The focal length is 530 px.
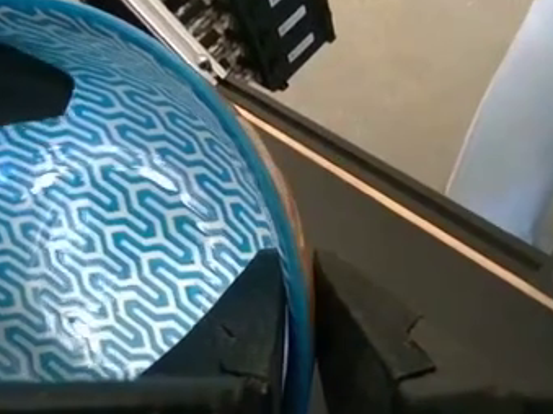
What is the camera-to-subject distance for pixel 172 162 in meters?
0.121

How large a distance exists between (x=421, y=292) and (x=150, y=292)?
21.3 cm

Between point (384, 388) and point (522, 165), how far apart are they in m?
0.715

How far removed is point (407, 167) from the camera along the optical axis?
1.282 metres

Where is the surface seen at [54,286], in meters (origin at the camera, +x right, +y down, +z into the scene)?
(-0.056, 0.020, 0.132)

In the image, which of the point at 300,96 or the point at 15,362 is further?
the point at 300,96

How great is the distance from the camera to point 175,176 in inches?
4.82

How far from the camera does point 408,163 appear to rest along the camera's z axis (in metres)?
1.288

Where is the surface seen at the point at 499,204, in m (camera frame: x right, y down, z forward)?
(0.304, -0.004, 0.737)

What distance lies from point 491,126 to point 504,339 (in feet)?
1.661

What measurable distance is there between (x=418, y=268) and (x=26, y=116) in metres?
0.253

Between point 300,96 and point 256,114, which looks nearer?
point 256,114

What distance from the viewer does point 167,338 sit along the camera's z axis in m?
0.128

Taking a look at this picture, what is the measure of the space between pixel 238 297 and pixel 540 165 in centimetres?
70.5

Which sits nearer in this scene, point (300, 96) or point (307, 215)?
point (307, 215)

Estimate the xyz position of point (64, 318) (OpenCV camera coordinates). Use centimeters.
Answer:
(-5.4, 2.8, 13.2)

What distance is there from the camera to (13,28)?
0.100 meters

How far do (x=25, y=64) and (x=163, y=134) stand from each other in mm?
32

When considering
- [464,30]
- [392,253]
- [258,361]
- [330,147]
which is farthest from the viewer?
[464,30]

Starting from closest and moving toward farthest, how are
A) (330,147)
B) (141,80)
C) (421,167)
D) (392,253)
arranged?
(141,80) → (392,253) → (330,147) → (421,167)

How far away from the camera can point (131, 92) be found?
0.114m

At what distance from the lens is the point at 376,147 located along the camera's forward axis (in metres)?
1.334

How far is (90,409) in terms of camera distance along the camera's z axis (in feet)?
0.116
